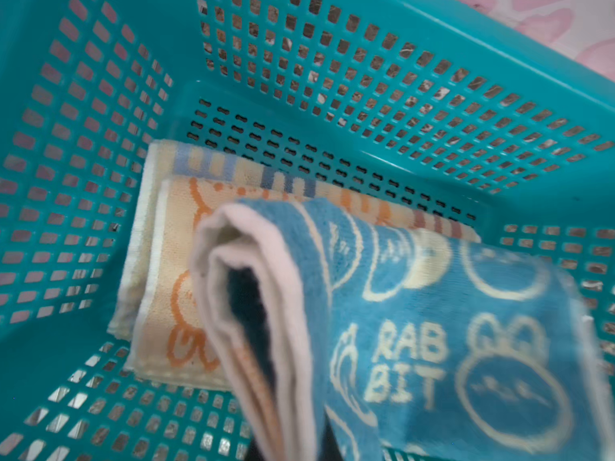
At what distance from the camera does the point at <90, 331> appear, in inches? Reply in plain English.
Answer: From the viewpoint of this photo, the point at <90, 331> is 6.7 in away.
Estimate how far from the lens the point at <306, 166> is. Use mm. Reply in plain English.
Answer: From where the picture was taken, the point at <306, 166> is about 218 mm away.
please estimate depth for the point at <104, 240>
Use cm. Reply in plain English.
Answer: The point at <104, 240> is at a depth of 17.5 cm.
